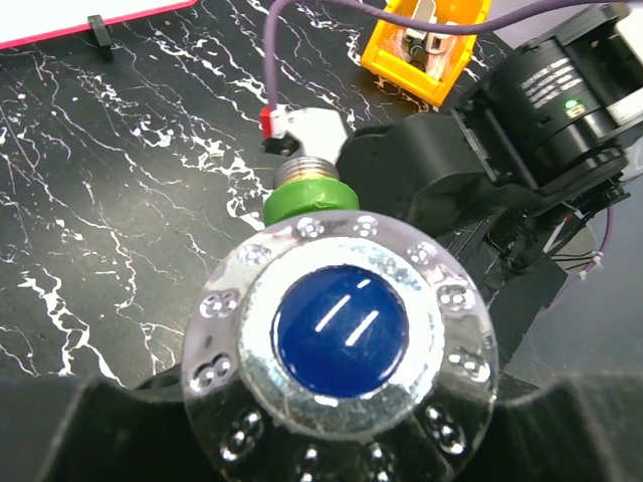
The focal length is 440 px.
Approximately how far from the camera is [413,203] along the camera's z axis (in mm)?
202

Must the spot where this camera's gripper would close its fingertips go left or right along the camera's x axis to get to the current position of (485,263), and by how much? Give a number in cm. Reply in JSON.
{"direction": "right", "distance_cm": 19.3}

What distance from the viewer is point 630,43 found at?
20.6cm

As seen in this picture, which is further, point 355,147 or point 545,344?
point 545,344

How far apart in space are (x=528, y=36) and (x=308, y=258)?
30.49 inches

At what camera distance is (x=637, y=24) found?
205mm

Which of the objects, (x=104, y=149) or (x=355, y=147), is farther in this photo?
(x=104, y=149)

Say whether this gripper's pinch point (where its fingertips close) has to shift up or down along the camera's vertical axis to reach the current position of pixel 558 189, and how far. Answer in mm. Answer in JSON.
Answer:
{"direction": "up", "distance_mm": 47}

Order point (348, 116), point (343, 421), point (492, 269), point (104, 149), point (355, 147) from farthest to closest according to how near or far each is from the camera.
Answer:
point (348, 116) > point (492, 269) > point (104, 149) > point (355, 147) > point (343, 421)

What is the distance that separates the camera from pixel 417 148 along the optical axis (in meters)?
0.198

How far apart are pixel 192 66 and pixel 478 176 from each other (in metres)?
0.429

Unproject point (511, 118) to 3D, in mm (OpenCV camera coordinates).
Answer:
(106, -68, 234)

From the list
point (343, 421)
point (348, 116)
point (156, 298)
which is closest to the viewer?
point (343, 421)

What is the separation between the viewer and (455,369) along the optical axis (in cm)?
6.5

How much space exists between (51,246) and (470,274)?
0.437 meters

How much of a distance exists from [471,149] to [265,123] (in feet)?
0.497

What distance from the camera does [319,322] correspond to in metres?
0.067

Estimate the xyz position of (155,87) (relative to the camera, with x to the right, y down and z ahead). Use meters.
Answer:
(-0.189, -0.175, 0.506)

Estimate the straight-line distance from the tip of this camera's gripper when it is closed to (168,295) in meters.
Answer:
0.311

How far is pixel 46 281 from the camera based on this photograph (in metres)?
0.401

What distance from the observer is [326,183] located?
119mm

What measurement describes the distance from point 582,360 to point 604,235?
189mm

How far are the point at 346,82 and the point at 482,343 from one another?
0.554 m

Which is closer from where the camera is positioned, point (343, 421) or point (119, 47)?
point (343, 421)

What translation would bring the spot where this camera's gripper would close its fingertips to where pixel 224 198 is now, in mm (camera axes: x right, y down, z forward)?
(-109, -65, 322)

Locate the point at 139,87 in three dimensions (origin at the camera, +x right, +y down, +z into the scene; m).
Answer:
(-0.205, -0.173, 0.501)

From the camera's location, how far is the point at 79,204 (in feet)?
1.428
